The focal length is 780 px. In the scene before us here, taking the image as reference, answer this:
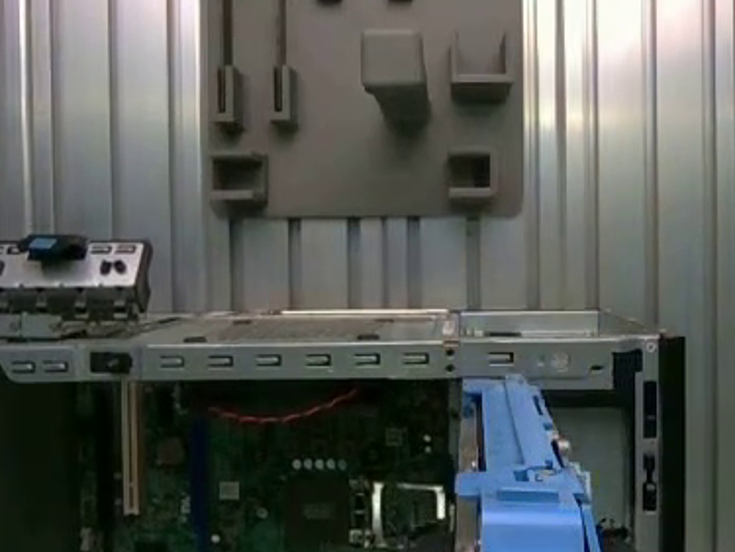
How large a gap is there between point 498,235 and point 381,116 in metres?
0.110

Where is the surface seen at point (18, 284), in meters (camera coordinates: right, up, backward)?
(-0.173, -0.004, -0.408)

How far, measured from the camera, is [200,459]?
518mm

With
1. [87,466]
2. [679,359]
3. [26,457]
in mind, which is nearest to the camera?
[679,359]

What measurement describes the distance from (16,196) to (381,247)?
0.249 meters

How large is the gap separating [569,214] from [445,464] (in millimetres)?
183

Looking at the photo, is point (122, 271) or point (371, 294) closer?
point (122, 271)

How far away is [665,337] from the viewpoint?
0.335 metres

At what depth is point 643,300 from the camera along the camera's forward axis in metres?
0.501

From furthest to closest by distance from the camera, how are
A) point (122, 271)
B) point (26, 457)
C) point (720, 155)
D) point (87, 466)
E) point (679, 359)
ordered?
point (87, 466), point (720, 155), point (26, 457), point (122, 271), point (679, 359)

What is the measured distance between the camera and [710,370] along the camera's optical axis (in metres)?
0.498

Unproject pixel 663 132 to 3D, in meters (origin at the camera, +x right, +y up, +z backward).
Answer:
(0.197, 0.096, -0.497)

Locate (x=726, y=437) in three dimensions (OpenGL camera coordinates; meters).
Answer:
(0.241, -0.109, -0.498)

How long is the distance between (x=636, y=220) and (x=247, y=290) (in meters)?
0.263

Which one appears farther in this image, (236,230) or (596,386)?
(236,230)

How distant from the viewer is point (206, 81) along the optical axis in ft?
1.729

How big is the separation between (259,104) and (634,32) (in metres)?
0.253

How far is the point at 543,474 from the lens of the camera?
158 millimetres

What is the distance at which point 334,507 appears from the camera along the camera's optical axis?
50.9 centimetres

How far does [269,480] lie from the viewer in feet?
1.688

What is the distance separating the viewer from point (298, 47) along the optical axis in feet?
1.694

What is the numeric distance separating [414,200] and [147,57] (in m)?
0.203

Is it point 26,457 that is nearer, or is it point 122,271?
point 122,271
